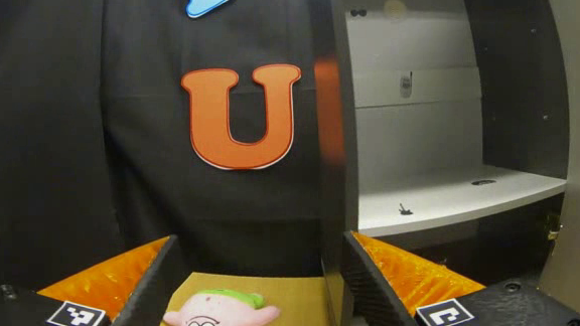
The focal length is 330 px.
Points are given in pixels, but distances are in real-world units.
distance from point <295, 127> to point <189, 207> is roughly 0.350 m
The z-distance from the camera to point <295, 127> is 0.751 m.
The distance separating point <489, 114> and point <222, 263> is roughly 0.744 m.
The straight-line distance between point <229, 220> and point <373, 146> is 0.413 m.
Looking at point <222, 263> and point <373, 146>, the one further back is point <222, 263>.
